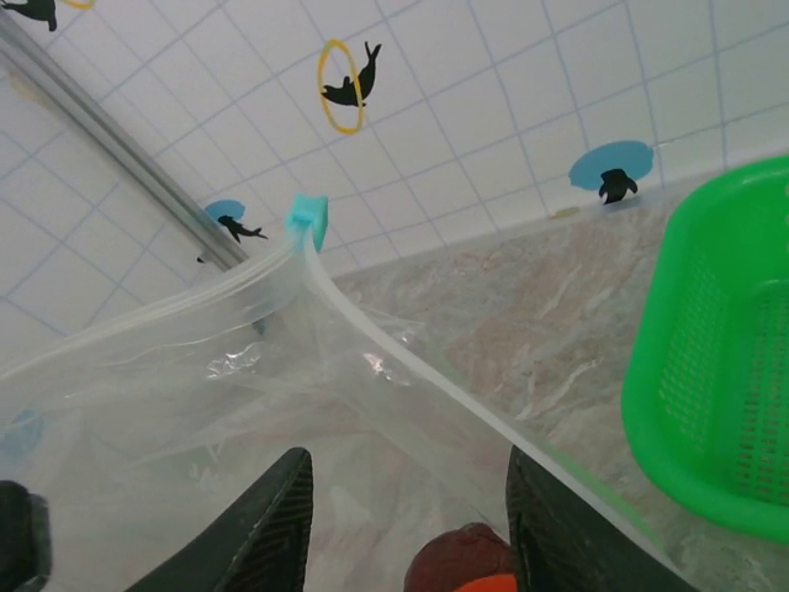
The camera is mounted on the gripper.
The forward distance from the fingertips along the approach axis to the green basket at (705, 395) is 20.0 centimetres.
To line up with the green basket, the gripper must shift right.
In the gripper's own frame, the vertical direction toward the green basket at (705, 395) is down.
